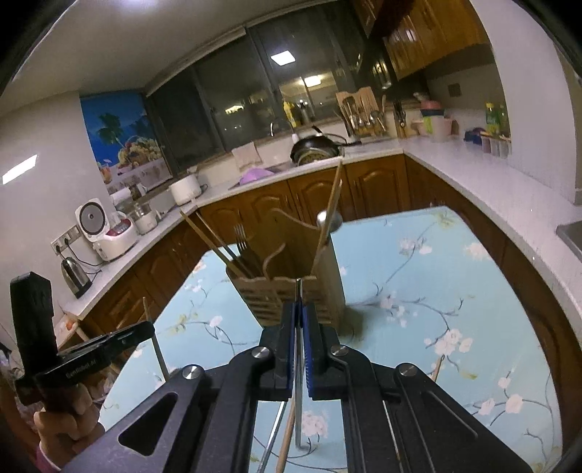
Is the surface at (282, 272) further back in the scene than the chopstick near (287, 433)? Yep.
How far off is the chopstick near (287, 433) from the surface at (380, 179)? About 1.249 meters.
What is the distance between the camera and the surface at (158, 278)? About 1.096 meters.
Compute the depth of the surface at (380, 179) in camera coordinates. About 1.168 meters.
